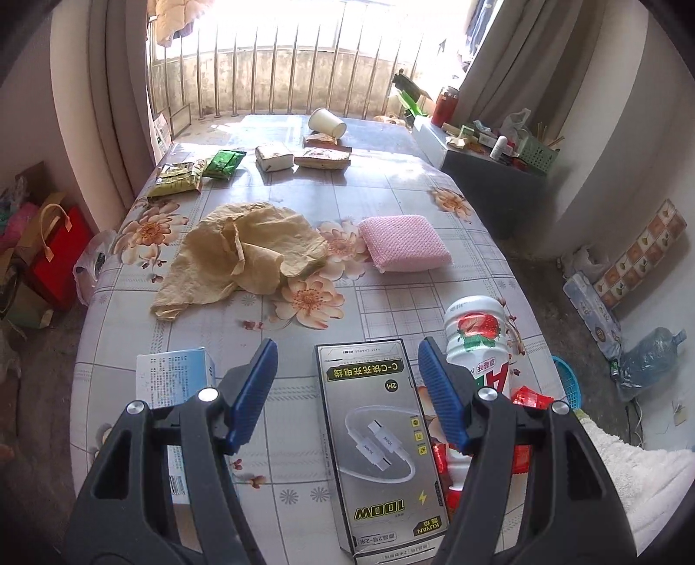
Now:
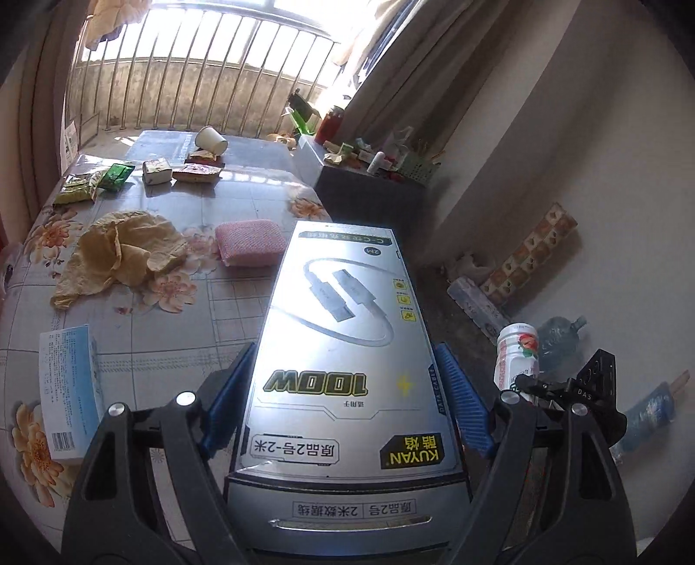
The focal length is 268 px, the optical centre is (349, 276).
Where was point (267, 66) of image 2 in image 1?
[363, 49]
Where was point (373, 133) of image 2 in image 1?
[489, 115]
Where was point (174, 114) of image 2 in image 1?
[272, 100]
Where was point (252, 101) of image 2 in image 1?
[353, 83]
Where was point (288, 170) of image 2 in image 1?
[415, 155]
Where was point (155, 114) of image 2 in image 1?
[251, 101]
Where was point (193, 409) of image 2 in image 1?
on the gripper
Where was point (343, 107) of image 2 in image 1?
[457, 87]
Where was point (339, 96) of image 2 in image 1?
[446, 76]
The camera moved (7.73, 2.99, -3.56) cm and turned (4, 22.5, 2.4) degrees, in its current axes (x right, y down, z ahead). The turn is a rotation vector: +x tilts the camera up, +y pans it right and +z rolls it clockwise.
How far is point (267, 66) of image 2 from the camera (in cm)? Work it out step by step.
Same point in image 1: (363, 49)
Lens distortion: too large to triangulate
Estimated depth ≈ 146.8 cm
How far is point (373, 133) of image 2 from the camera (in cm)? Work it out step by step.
Same point in image 1: (489, 115)
Lens distortion: too large to triangulate
Estimated depth ≈ 121.2 cm
